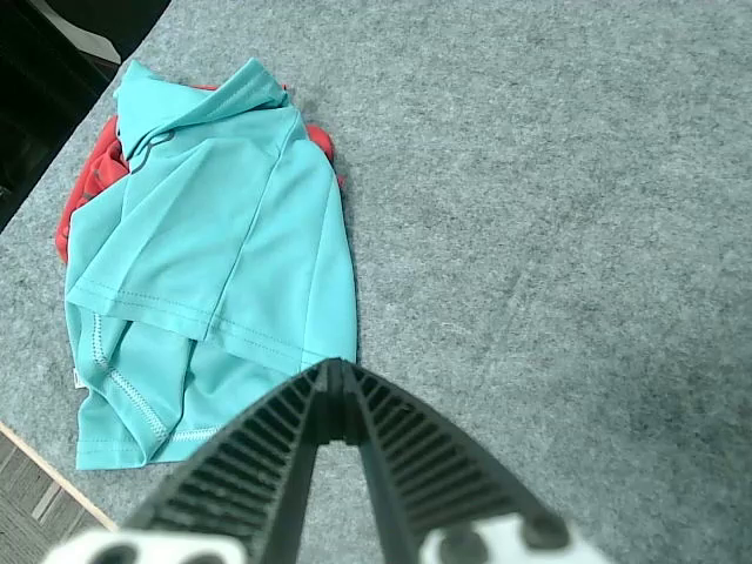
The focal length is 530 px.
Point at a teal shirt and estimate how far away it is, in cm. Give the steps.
Position in the image: (212, 235)
Opposite edges: (66, 271), (348, 245)
Apparent size = √((348 − 66)² + (271 − 245)²) = 283 px
Real size ≈ 17.1 cm
Distance = focal length × real size / apparent size = 530 × 17.1 / 283 = 32.0 cm
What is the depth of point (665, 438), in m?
0.26
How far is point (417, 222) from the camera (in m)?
0.34
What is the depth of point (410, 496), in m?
0.09
